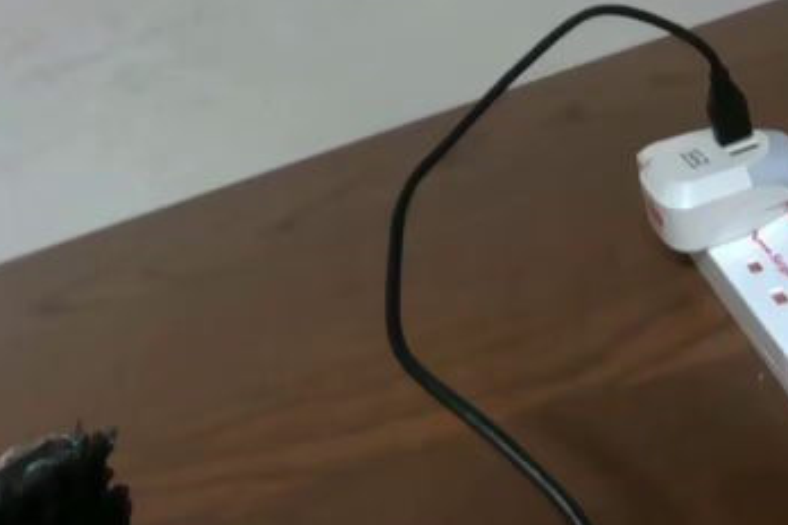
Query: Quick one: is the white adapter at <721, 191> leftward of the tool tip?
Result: No.
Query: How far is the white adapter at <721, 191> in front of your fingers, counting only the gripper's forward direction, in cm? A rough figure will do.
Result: Around 23 centimetres forward.
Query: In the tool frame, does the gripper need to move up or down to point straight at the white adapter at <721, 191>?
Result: Go down.
